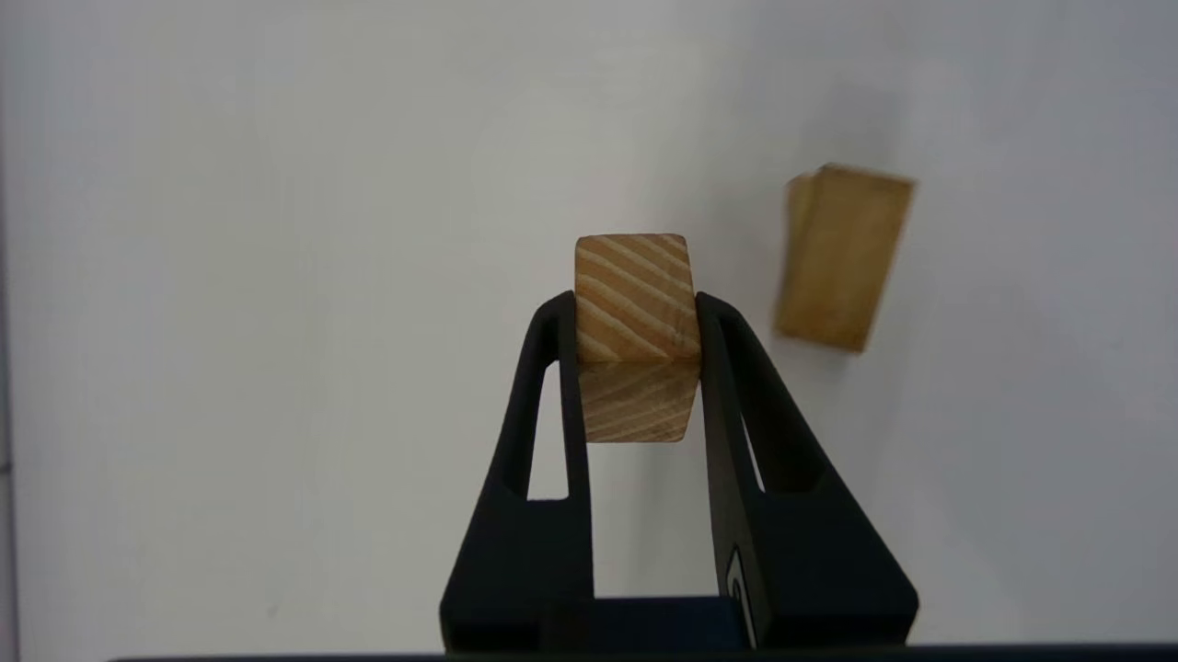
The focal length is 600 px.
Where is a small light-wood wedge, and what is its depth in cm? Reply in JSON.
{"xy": [632, 331], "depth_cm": 11.7}
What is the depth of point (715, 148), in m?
0.238
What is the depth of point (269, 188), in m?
0.266
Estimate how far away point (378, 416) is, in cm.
27.6
